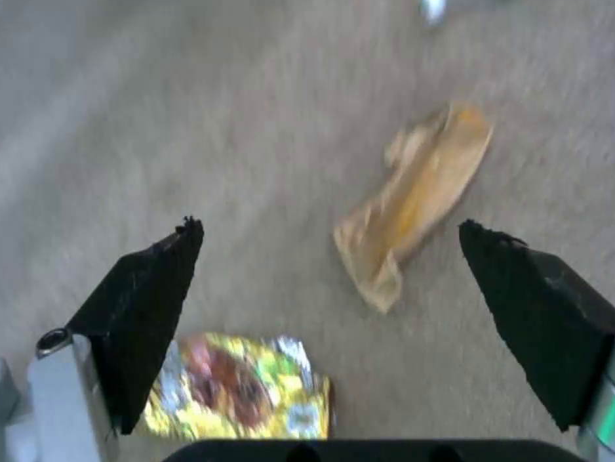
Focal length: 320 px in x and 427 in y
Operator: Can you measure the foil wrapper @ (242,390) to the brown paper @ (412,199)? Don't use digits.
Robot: Twenty centimetres.
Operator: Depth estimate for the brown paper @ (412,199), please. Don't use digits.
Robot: Twenty-nine centimetres.
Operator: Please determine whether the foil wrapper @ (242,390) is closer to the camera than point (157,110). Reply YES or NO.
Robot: YES.
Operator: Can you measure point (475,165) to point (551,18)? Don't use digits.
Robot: Eighteen centimetres.
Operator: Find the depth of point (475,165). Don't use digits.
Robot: Twenty-nine centimetres.
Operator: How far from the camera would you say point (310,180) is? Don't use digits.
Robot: Thirty-five centimetres.
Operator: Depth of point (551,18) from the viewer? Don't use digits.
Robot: Thirty-five centimetres.
